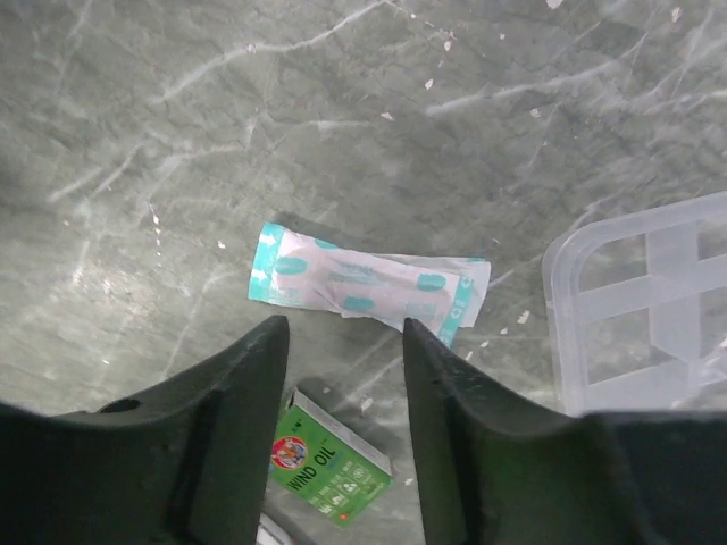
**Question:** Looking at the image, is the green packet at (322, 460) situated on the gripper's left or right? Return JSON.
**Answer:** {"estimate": "left"}

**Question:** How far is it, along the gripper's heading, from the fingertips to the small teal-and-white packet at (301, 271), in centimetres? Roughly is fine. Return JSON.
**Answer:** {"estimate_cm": 4}

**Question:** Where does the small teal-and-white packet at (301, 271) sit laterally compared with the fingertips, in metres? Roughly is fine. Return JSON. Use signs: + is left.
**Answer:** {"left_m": 0.03}

